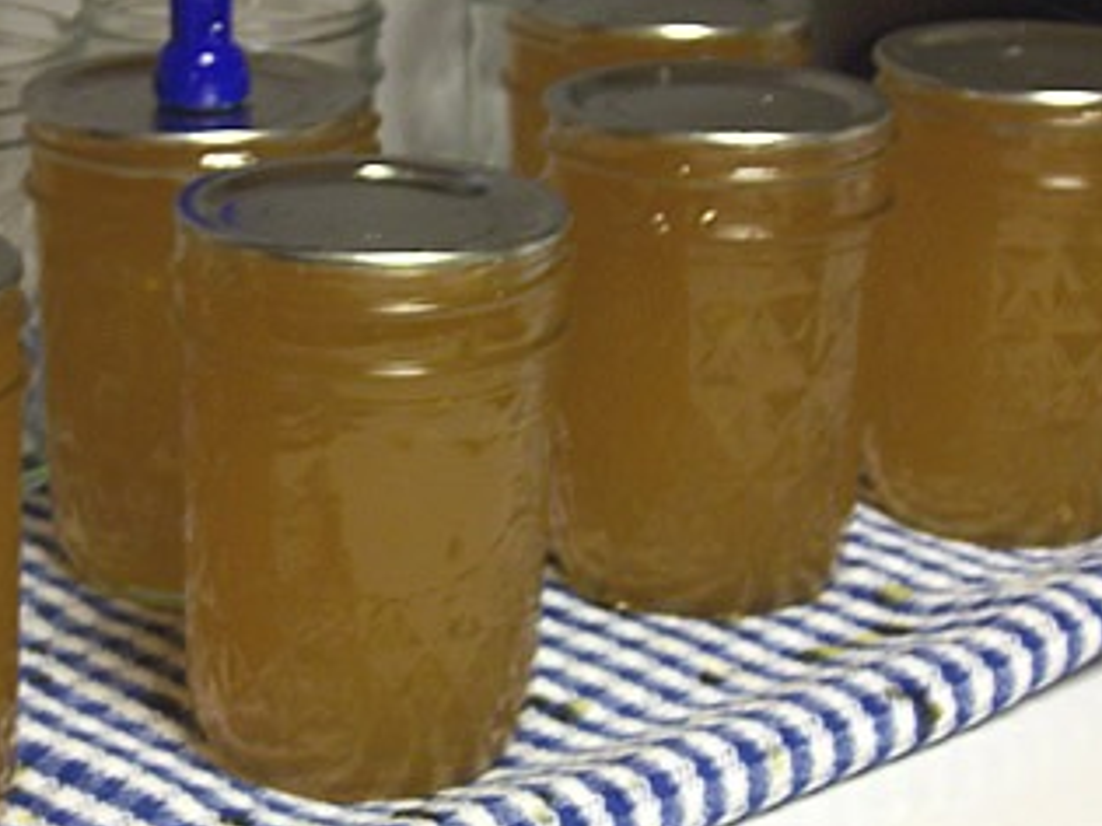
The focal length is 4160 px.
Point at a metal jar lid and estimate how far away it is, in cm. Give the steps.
Pixel: (376, 211)
Edges: (180, 204), (564, 218)
Size in the image = √((564 − 180)² + (218 − 204)²) = 384 px
Actual size ≈ 6.9 cm
Distance from the camera = focal length × actual size / size in the image = 4160 × 6.9 / 384 = 74.8 cm
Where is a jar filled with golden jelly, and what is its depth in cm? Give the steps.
Pixel: (369, 467)
Edges: (355, 796), (376, 159)
Size in the image = √((376 − 355)² + (796 − 159)²) = 637 px
Actual size ≈ 11.3 cm
Distance from the camera = focal length × actual size / size in the image = 4160 × 11.3 / 637 = 73.8 cm
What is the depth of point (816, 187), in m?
0.805
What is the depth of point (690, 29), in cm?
89.2
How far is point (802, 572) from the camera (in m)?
0.840
